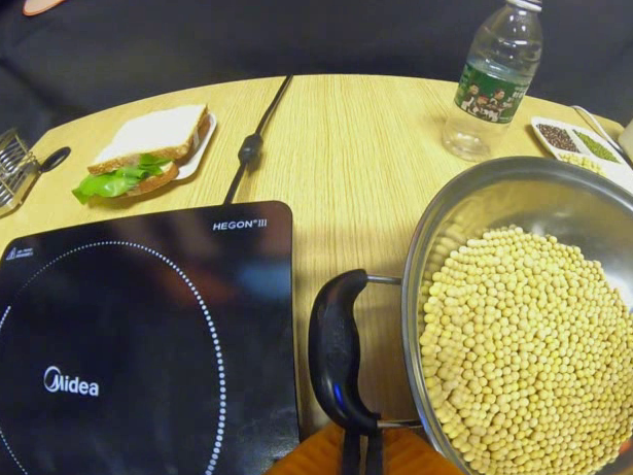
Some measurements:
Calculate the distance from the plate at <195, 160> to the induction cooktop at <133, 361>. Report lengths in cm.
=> 19.9 cm.
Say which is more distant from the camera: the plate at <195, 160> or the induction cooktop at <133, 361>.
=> The plate.
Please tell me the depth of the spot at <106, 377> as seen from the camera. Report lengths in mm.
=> 115 mm.
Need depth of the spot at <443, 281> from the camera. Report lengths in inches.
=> 6.5 in.
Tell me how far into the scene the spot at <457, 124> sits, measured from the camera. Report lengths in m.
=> 0.253 m.
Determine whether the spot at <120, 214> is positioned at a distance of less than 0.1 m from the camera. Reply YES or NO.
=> NO.
